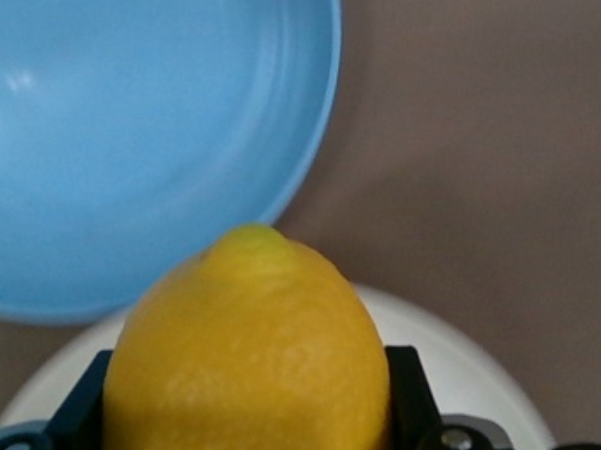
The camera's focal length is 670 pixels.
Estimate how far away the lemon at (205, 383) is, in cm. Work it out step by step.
True span ≈ 5.8 cm
Edge pixels: (105, 383), (387, 383)
Apparent span = 387 - 105 = 282 px
Distance = focal length × true span / apparent span = 670 × 5.8 / 282 = 13.8 cm
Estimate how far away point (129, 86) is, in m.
0.238
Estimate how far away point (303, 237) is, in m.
0.251
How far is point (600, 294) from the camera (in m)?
0.258
